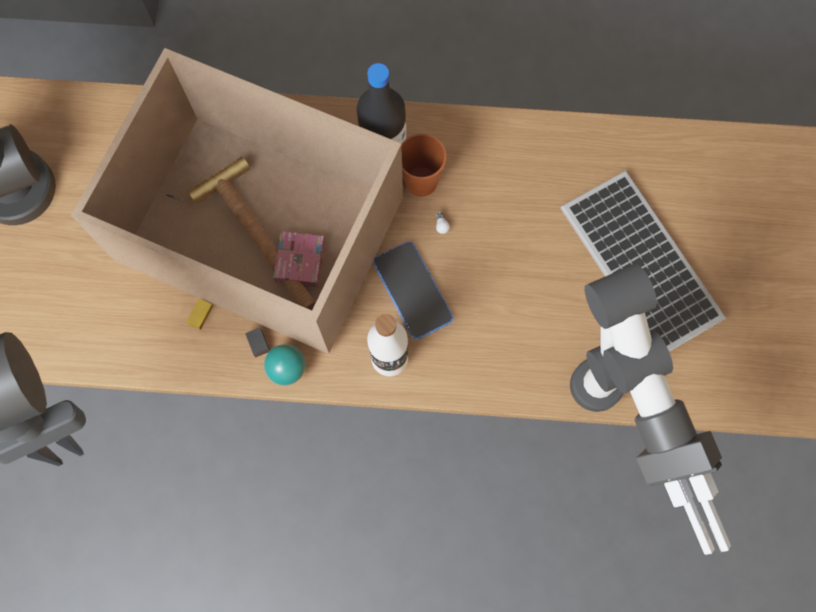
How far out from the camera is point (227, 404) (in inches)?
93.91

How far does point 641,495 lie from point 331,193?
43.64 inches

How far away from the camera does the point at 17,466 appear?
92.56 inches

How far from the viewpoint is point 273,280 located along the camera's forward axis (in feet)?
5.48

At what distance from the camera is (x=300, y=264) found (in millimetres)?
1650

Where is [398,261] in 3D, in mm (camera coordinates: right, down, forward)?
(-15, -74, 1672)

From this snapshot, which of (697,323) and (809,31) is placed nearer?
(697,323)

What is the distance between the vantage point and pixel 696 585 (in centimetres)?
226.8

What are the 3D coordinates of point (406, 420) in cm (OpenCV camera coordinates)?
(-0.5, 27.2, 237.2)

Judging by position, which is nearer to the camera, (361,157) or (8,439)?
(8,439)

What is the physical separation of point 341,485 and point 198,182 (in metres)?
0.91

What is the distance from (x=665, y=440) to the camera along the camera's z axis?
4.330 feet

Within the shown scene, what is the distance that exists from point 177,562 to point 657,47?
69.48 inches

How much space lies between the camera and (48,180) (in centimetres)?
168.9

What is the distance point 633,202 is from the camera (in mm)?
1687

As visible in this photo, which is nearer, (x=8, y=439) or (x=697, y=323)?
(x=8, y=439)

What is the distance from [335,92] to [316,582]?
48.36 inches
